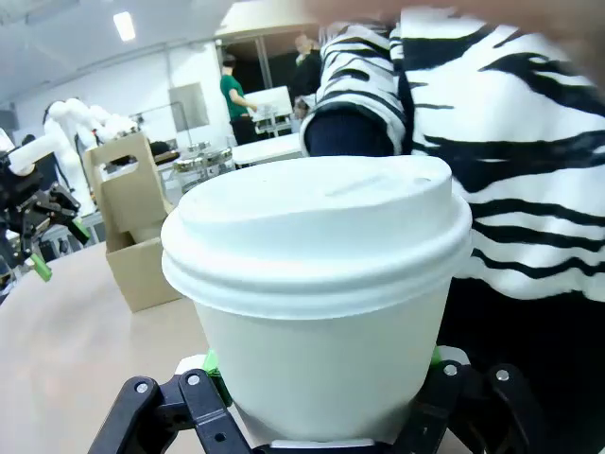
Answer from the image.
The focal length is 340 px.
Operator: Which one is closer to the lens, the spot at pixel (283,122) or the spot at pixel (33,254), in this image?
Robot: spot at pixel (33,254)
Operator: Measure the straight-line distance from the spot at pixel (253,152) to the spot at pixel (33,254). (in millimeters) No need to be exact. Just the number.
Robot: 1395
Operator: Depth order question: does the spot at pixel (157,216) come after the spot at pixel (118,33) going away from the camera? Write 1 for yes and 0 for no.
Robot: 0
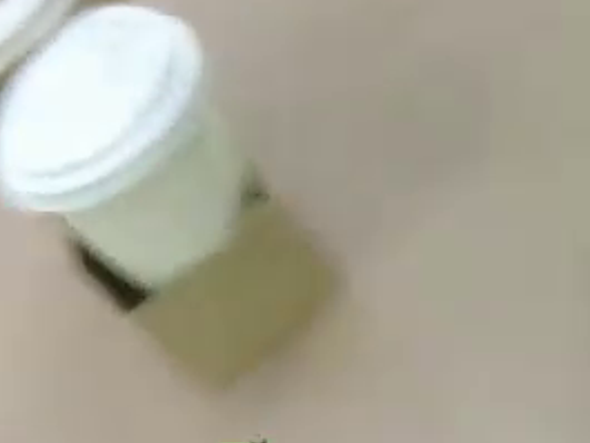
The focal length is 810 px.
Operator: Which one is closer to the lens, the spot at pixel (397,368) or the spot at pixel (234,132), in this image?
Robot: spot at pixel (397,368)
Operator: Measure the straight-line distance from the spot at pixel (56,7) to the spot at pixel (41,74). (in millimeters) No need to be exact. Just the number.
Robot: 39
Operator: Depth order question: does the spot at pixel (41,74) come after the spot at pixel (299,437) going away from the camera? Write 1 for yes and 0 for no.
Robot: 0
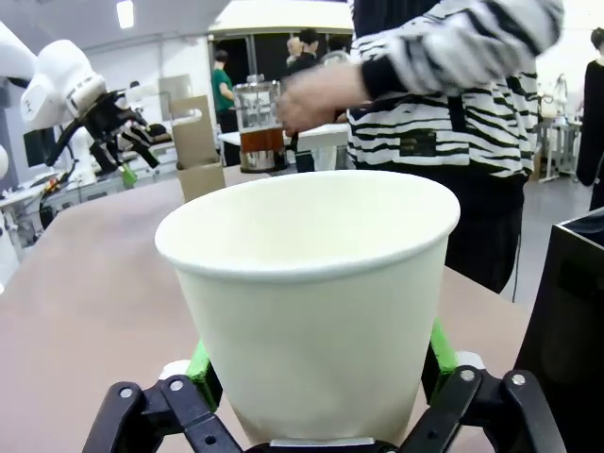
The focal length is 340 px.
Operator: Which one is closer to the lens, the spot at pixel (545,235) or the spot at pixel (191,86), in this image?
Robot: spot at pixel (545,235)
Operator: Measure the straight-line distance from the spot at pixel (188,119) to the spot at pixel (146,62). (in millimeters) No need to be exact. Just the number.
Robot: 6051
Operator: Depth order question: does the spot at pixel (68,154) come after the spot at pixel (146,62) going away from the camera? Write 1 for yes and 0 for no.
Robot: 0
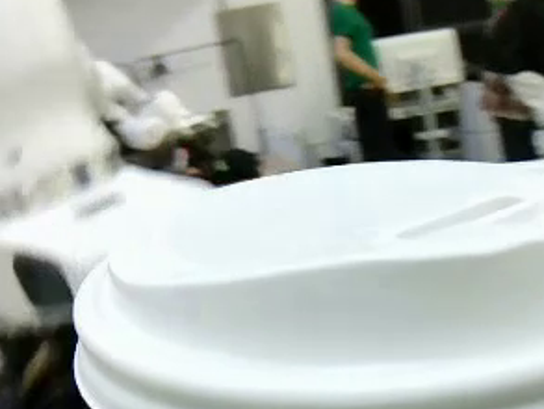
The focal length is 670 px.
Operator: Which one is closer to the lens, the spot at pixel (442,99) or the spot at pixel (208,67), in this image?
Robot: spot at pixel (442,99)
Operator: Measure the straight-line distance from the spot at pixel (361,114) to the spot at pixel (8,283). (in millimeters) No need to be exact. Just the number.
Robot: 4405
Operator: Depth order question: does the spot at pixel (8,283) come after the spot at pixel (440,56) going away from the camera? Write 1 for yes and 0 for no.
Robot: 0
